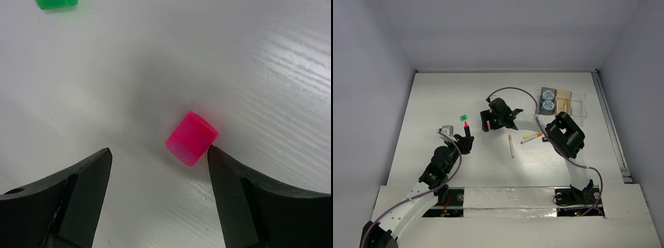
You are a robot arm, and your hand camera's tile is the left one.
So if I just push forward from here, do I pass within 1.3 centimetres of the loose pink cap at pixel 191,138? no
